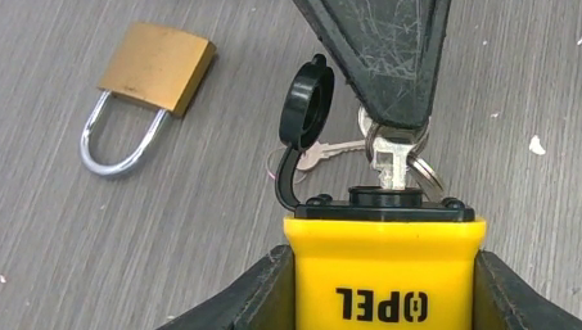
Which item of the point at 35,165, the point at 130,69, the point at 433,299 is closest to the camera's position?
the point at 433,299

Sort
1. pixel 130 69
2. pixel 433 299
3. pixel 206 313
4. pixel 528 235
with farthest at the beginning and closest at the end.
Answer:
pixel 130 69 → pixel 528 235 → pixel 433 299 → pixel 206 313

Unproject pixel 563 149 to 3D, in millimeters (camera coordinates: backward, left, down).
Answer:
(-251, -131, -8)

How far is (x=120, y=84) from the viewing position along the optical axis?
14.61 inches

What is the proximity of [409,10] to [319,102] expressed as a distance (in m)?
0.031

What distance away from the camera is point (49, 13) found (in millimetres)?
457

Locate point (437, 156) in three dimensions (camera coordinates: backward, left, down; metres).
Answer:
(-0.277, -0.075, -0.005)

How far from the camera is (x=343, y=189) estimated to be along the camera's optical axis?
0.294 m

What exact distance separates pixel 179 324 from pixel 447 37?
0.252 m

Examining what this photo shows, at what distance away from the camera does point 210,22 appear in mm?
383

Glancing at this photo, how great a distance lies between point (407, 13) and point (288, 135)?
1.59 inches

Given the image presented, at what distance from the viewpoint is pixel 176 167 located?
34.7 cm

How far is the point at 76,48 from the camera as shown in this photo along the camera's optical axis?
0.428 m

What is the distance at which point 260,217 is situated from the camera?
309mm

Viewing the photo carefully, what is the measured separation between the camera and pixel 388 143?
137mm

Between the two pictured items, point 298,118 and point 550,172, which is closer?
point 298,118

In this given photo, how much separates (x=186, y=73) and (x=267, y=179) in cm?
8.7

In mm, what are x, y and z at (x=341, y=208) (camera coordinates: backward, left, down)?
(-130, -12, 10)

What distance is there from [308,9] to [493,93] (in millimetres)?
178

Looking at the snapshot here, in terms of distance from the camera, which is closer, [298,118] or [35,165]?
[298,118]

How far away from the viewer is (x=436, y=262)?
12.5cm

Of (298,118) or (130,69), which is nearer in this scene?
(298,118)

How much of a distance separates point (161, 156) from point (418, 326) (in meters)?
0.256
